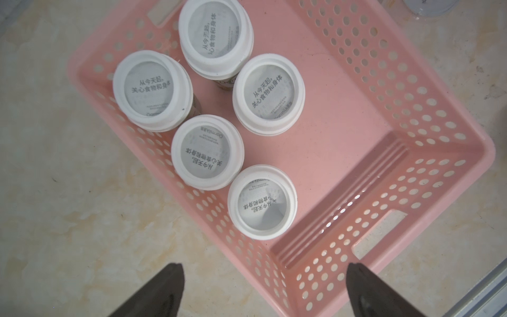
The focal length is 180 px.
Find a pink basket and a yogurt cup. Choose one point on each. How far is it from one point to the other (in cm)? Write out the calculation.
Pink basket: at (384, 147), depth ≈ 24.0 cm
Yogurt cup: at (263, 196), depth ≈ 18.1 cm
Difference across the image ≈ 17.4 cm
Depth difference = 24.0 − 18.1 = 5.9 cm
Straight-line distance = √(difference across the image² + depth difference²) = √(17.4² + 5.9²) = 18.4 cm
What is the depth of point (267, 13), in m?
0.231
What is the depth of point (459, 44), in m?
0.237
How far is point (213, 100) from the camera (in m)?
0.237
